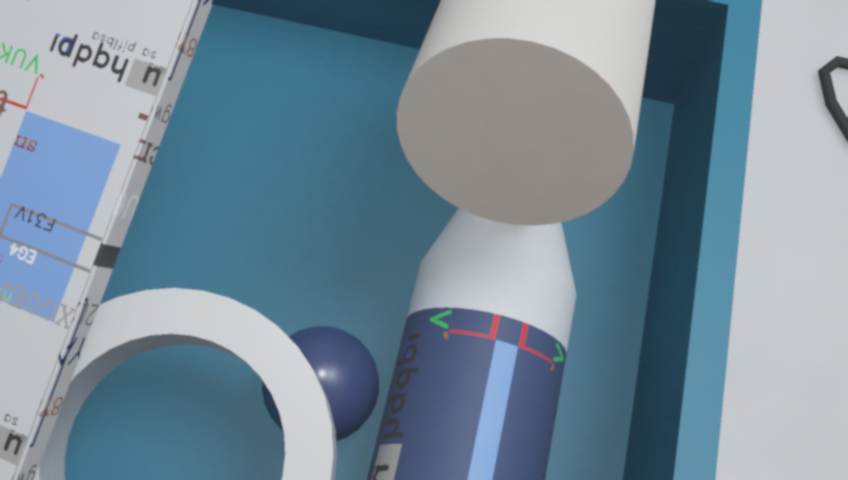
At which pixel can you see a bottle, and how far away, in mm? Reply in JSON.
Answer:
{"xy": [480, 356], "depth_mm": 313}

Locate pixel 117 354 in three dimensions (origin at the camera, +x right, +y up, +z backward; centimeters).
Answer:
(-10.1, -3.8, -31.1)

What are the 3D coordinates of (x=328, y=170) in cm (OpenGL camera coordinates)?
(-4.1, 3.0, -40.5)

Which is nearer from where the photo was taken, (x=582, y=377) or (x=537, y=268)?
(x=537, y=268)

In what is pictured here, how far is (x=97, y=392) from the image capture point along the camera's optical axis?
0.362 meters

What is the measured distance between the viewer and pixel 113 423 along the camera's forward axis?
358mm

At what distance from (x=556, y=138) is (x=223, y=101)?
203mm

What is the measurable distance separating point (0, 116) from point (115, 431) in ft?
0.425

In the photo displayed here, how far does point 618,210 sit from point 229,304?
0.179 meters

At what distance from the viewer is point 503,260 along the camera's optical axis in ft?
1.073

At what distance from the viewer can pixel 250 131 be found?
411 mm

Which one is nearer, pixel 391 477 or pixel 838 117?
pixel 391 477

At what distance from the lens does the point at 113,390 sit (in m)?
0.363

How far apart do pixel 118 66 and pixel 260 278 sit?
12.3 cm

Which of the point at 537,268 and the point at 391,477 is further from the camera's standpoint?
the point at 537,268

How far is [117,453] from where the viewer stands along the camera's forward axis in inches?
13.92

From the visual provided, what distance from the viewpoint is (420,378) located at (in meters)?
0.316

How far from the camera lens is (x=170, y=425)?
0.359 m
